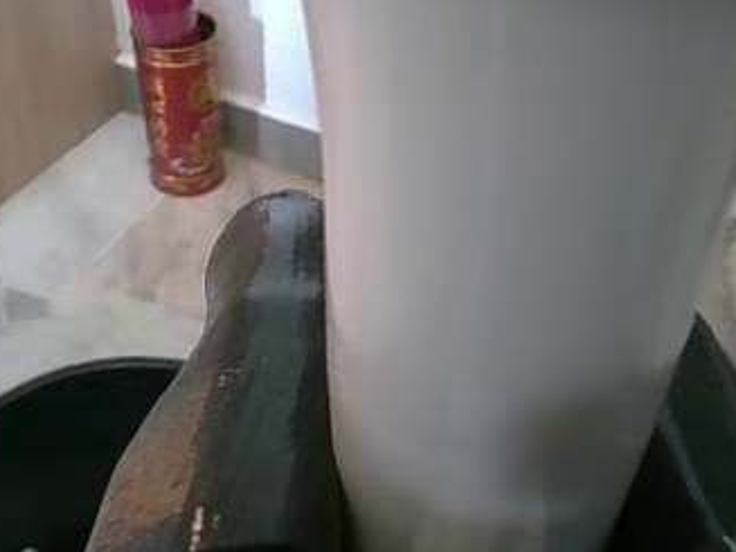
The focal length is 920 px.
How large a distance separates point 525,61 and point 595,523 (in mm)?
32

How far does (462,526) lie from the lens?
0.201ft

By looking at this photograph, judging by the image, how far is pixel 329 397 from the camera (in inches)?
2.53

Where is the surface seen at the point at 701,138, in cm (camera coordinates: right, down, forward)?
(2.1, -0.9, 5.8)

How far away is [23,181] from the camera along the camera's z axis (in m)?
1.197

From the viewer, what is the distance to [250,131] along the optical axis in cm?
124.7

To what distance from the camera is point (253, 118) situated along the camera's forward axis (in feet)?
4.043

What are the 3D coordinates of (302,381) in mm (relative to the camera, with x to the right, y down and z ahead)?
(-5, 7, 65)

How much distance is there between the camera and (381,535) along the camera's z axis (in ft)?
0.212

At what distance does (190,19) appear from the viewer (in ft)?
3.475

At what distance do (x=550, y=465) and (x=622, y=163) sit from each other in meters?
0.020

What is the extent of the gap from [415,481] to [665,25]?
0.106 ft

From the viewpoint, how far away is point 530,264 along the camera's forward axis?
0.060 metres

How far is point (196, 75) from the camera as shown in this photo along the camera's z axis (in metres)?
1.089

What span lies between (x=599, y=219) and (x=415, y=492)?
0.071 feet

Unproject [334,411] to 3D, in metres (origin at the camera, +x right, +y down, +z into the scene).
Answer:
(-0.002, 0.009, 0.063)
